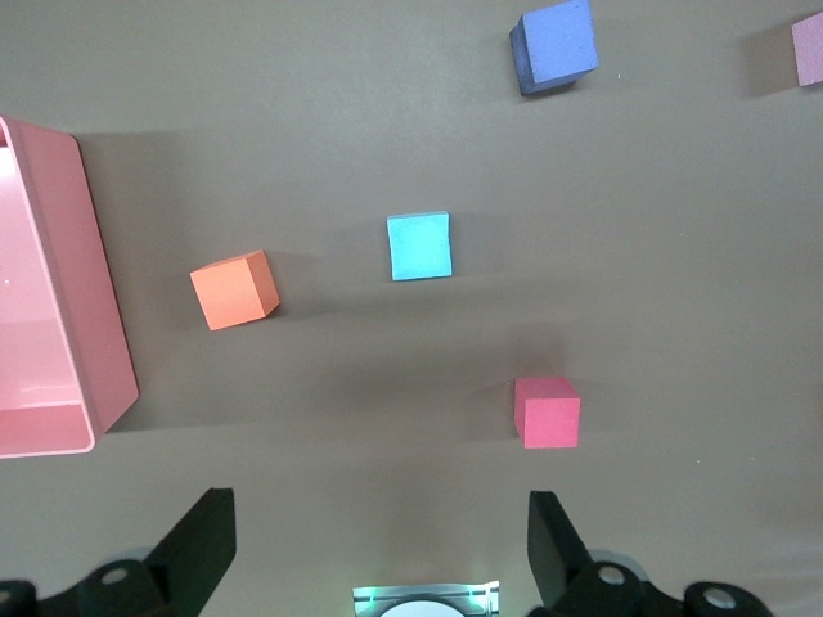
Input: Making a two-panel strip of the blue block @ <553, 37> and the orange cube @ <235, 288> arranged as they are in the photo, which panel goes on the right, the orange cube @ <235, 288> or the blue block @ <553, 37>?
Output: the blue block
Input: A hand reaching in from which edge of the photo is more likely to knock the orange cube @ <235, 288>, left or right?
Output: left
